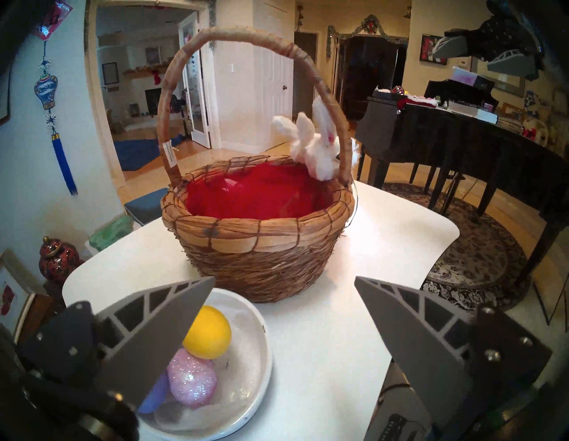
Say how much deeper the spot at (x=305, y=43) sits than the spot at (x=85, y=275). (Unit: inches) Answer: Looks like 141.0 inches.
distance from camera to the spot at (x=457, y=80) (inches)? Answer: The spot at (x=457, y=80) sits about 45.1 inches away.
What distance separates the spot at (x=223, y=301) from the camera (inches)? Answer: I'd say 8.7 inches.
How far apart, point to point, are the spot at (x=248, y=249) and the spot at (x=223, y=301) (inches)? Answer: Estimated: 2.9 inches.
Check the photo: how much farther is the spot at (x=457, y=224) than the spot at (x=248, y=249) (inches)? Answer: The spot at (x=457, y=224) sits 62.6 inches further back.
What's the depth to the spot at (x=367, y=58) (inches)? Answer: About 153.4 inches from the camera.
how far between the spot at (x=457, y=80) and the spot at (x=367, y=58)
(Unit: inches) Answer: Roughly 144.7 inches in a straight line.
